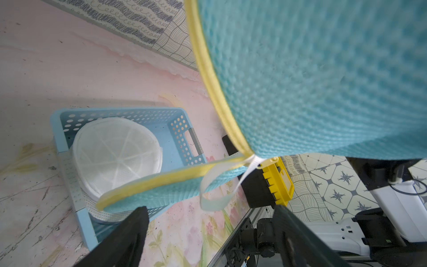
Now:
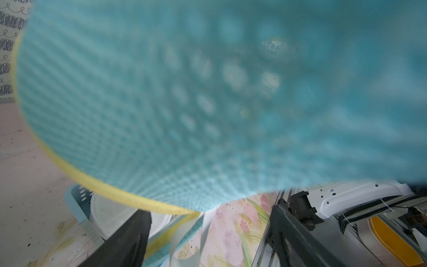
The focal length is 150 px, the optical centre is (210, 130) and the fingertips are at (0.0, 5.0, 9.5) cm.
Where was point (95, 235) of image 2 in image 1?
[72, 172]
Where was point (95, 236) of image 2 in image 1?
[71, 173]
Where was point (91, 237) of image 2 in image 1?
[66, 173]
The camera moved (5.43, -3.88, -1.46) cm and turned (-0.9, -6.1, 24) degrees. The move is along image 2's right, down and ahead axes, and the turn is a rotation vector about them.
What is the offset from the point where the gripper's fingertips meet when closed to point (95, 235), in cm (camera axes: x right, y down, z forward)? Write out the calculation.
Match in image 1: (72, 172)
Lens distortion: small
Corrected for the turn = (72, 172) rotated by (0.9, 6.1, -24) degrees = (124, 211)
Parallax in x = 124 - 95 = 29 px
Pixels from centre = 124 - 210 = -86 px
Depth = (focal length * move right - pixels from centre * move ahead) / parallax = (150 * 5.43 - (-86) * (-1.46)) / 29 = (814.5 - 125.56) / 29 = 688.94 / 29 = 23.8 cm
Right of the camera: about -18.3 cm
Down from the camera: about 15.7 cm
Offset = (right, down, depth) - fingertips = (-18.3, 15.7, 23.8) - (0.0, 5.0, 9.5) = (-18.3, 10.7, 14.3) cm
Is that point where the fingertips would close? no
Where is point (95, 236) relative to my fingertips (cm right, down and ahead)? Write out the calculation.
Match in image 1: (71, 173)
Lens distortion: small
Corrected for the turn = (71, 173) rotated by (0.9, 6.1, -24) degrees = (124, 213)
Parallax in x = 124 - 95 = 29 px
Pixels from centre = 124 - 210 = -86 px
Depth = (focal length * move right - pixels from centre * move ahead) / parallax = (150 * 5.43 - (-86) * (-1.46)) / 29 = (814.5 - 125.56) / 29 = 688.94 / 29 = 23.8 cm
Right of the camera: about -18.3 cm
Down from the camera: about 15.9 cm
Offset = (right, down, depth) - fingertips = (-18.3, 15.9, 23.8) - (0.0, 5.0, 9.5) = (-18.3, 10.9, 14.3) cm
Is that point where the fingertips would close? no
